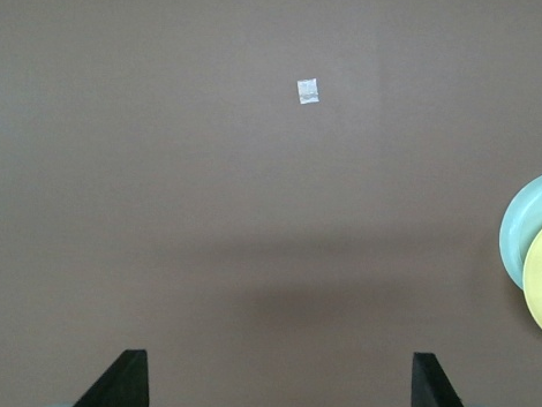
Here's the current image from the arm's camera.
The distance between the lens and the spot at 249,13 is 55cm.
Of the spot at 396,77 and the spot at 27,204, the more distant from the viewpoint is the spot at 27,204.
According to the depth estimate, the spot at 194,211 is 60cm from the camera.
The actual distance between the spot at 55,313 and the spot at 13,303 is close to 6cm.
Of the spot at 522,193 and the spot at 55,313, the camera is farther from the spot at 55,313.
